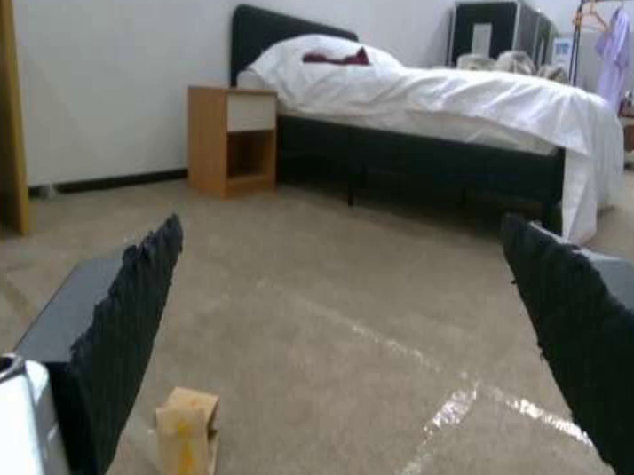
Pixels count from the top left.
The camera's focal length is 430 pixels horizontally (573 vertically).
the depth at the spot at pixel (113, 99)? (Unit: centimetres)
227.9
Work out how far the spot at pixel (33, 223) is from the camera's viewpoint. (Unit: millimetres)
1745
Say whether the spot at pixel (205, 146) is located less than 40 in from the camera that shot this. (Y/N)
N
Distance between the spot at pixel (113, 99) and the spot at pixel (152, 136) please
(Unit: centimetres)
26.6
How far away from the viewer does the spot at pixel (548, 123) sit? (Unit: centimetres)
173.2
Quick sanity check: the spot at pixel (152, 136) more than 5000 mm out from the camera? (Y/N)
N
